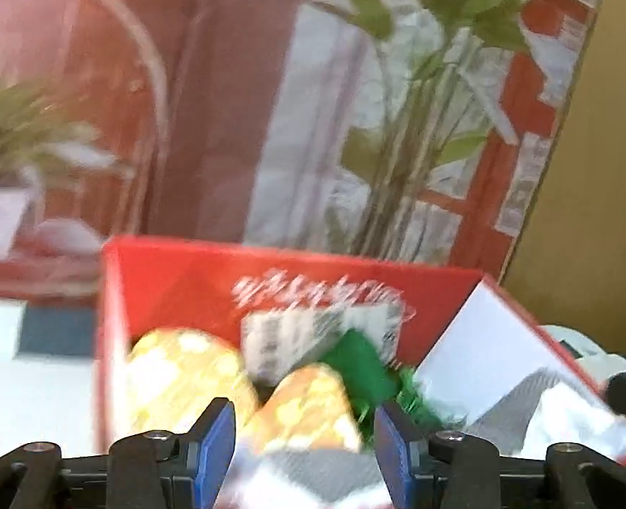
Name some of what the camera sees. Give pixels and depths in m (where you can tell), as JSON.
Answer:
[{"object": "printed backdrop", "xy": [95, 48], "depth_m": 0.465}, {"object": "grey-and-white cloth", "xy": [312, 483]}, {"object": "open red box", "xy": [283, 262], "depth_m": 0.364}]

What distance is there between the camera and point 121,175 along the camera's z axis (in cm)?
53.3

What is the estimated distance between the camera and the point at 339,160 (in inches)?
23.59

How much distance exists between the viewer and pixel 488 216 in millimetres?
687

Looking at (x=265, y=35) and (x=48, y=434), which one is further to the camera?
(x=265, y=35)

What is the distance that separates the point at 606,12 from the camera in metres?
0.589

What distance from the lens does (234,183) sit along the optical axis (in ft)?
1.893

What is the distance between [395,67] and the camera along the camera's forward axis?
22.23 inches

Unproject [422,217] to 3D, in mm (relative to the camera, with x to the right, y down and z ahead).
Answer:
(135, -46, 660)

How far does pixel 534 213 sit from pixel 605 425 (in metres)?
0.502

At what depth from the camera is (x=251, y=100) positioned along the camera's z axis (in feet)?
1.770

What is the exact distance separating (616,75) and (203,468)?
2.387 ft

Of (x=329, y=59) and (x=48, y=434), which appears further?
(x=329, y=59)

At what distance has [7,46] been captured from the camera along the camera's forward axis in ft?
1.427

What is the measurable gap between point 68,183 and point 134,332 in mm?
251

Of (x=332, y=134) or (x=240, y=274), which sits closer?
(x=240, y=274)

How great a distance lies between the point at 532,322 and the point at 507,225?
366 millimetres

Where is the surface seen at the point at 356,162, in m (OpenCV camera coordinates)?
(0.049, -0.104, 0.606)
